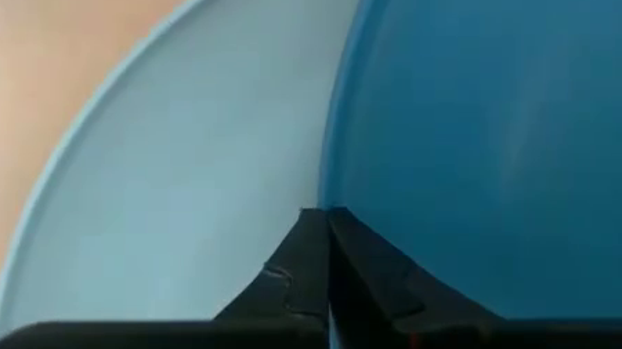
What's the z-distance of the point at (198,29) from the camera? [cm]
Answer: approximately 11.2 cm
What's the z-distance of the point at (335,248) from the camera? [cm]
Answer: approximately 8.7 cm
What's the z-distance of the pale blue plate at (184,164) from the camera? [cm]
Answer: approximately 11.7 cm
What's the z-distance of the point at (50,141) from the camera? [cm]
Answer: approximately 11.2 cm
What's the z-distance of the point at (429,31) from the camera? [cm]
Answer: approximately 10.6 cm
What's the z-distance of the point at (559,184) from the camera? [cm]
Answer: approximately 11.6 cm
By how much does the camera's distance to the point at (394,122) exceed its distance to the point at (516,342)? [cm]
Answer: approximately 7.3 cm
